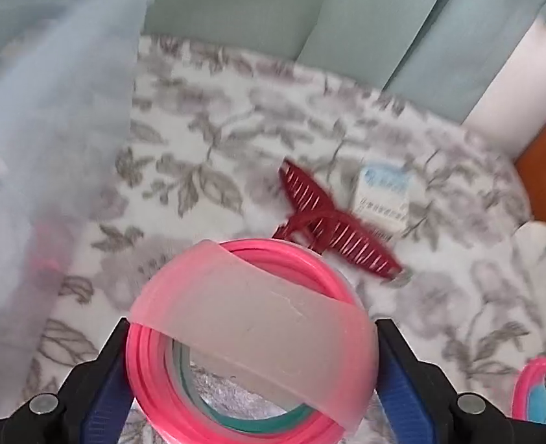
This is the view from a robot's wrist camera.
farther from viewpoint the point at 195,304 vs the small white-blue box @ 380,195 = The small white-blue box @ 380,195
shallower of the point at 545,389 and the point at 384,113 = The point at 545,389
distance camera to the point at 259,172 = 32.6 centimetres
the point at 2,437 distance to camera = 6.0 centimetres
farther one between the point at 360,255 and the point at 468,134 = The point at 468,134
